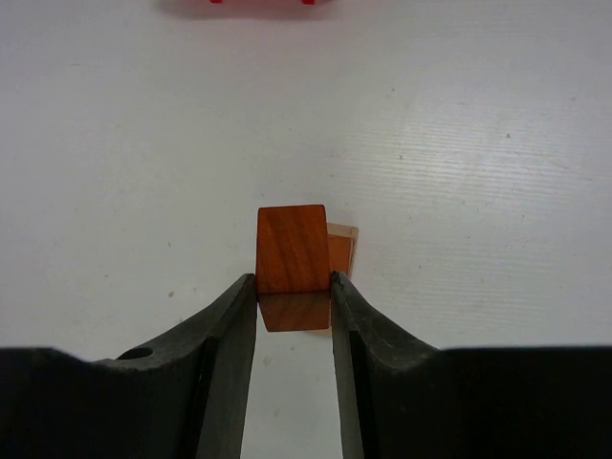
Give me the range from the camera to the spot at pixel (352,74). [inches]
Answer:
~12.9 inches.
Find the distance between the spot at pixel (362,256) and the spot at pixel (352,74). [inches]
Answer:
~6.3 inches.
Distance between the spot at pixel (154,86) and the spot at pixel (114,112) please
[inches]
Answer:
~1.9 inches.
What is the distance between the camera and the spot at pixel (154,86) (inches)?
Answer:
~14.2 inches.
Quick sanity check: the spot at pixel (114,153) more than 6.3 inches out from the camera?
Answer:
Yes.
From the camera, how far is the spot at pixel (114,112) (inches)?
Answer:
~14.4 inches.
Estimate the camera's range to the spot at pixel (362,256). [inches]
Answer:
~12.7 inches.
